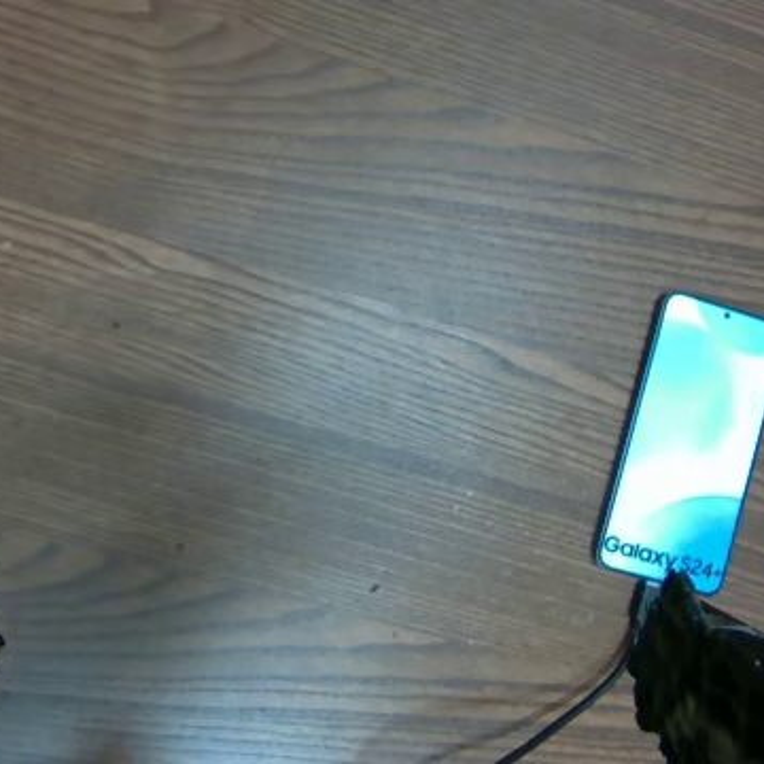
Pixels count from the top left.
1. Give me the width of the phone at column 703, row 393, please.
3.0 inches
